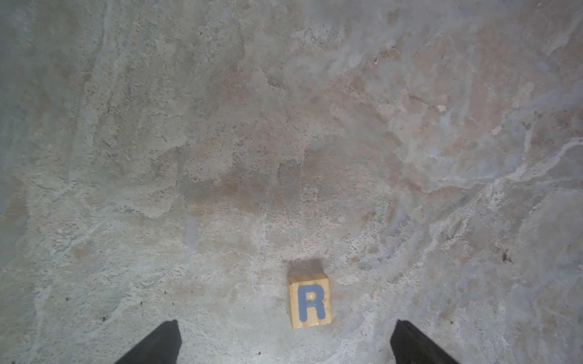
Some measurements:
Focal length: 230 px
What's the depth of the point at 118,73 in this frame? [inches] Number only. 6.6
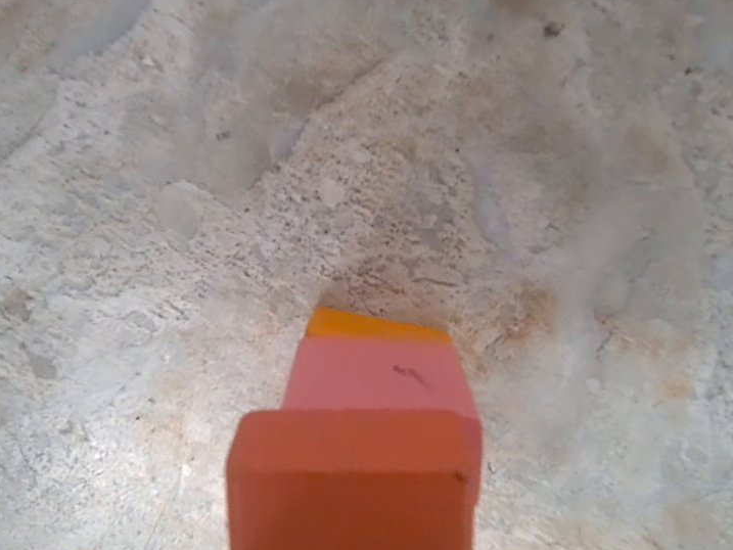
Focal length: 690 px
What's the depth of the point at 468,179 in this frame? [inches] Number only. 5.3
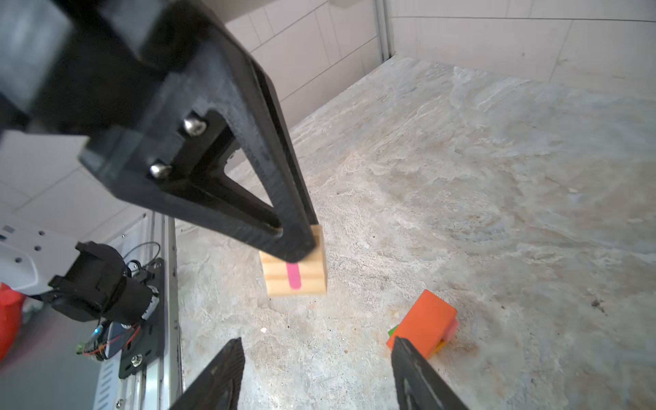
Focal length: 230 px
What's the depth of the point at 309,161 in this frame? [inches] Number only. 19.5
